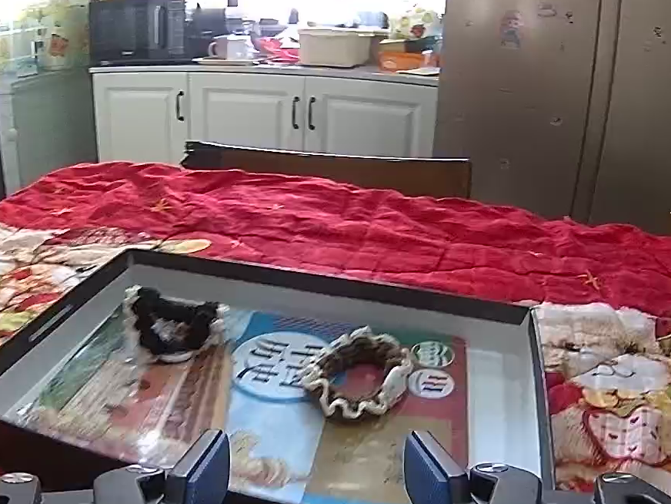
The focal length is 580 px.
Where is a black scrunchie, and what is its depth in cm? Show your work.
Location: (149, 306)
Opposite edges: (134, 318), (209, 334)
Apparent size = √((209 - 134)² + (334 - 318)²) = 77 px
Actual size ≈ 5.2 cm
Depth = focal length × actual size / apparent size = 580 × 5.2 / 77 = 39.2 cm
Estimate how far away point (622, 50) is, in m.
1.175
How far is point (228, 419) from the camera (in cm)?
32.5
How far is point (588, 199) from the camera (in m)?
1.366
